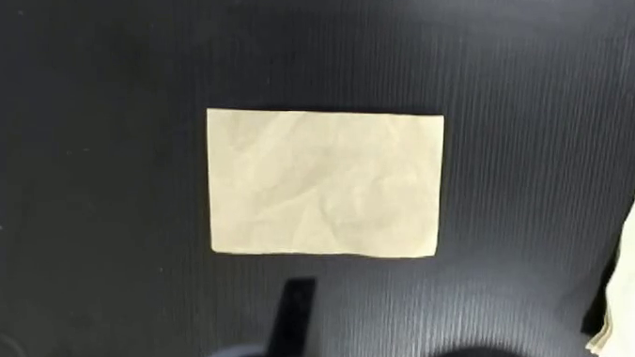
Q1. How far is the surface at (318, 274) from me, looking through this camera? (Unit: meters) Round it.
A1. The camera is 0.52 meters from the surface at (318, 274).

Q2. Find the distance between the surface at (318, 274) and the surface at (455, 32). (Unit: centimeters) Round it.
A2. Around 20 centimeters, point to point.

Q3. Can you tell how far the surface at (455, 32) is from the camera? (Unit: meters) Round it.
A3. That's 0.46 meters.

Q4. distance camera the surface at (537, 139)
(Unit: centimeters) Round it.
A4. Looks like 48 centimeters.

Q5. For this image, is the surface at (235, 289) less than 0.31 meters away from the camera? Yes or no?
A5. no

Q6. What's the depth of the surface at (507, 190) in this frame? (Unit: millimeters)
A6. Maybe 489 millimeters.

